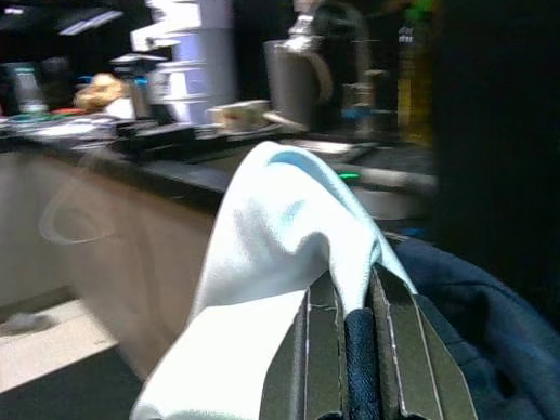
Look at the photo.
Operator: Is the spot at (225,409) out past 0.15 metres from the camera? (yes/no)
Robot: no
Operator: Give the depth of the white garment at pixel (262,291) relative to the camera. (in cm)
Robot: 12.2 centimetres
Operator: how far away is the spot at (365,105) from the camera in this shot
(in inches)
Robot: 36.5 inches
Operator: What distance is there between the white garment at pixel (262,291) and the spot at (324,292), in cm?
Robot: 3.5 centimetres
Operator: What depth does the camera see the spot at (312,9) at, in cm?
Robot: 92.6 centimetres
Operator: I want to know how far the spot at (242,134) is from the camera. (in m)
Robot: 1.072 metres
